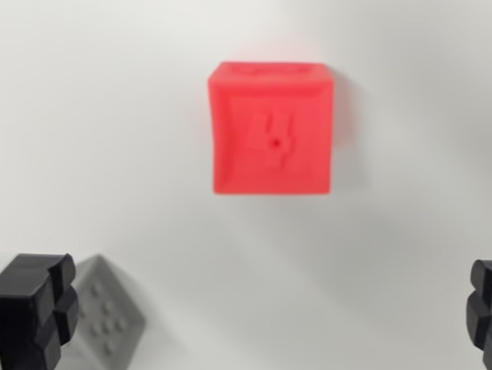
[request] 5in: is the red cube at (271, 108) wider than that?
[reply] No.
